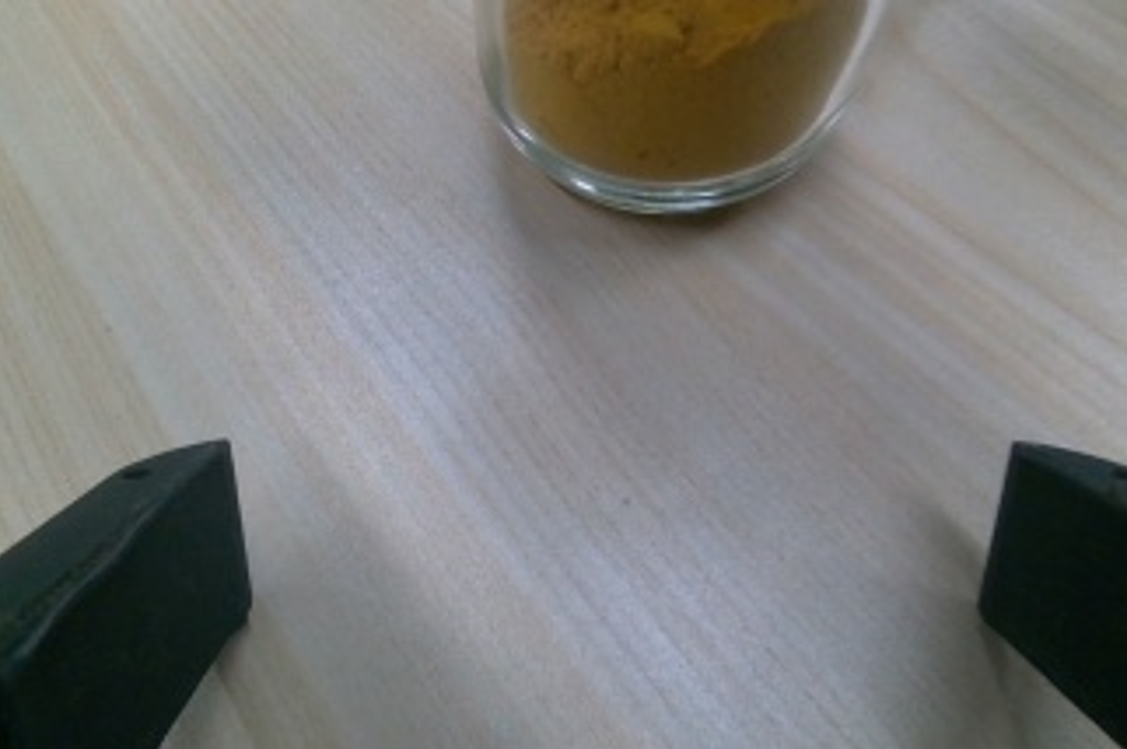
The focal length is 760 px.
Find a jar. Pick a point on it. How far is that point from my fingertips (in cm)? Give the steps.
Where the fingertips would meet: at (605, 463), depth ≈ 11.2 cm
Jar: at (666, 99), depth ≈ 14.4 cm
Forward = object depth - fingertip depth = 14.4 - 11.2 = 3.2 cm
Right of the fingertips ≈ 1.4 cm
Down from the fingertips ≈ -6.7 cm
Straight-line distance = √(forward² + right² + down²) = √(3.2² + 1.4² + (-6.7)²) = 7.6 cm
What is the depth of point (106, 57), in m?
0.195
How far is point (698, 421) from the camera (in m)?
0.151
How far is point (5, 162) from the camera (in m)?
0.180
